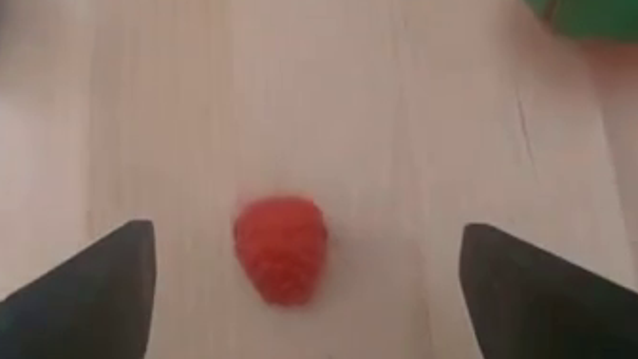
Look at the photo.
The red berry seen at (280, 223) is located 40 millimetres from the end effector's fingertips.
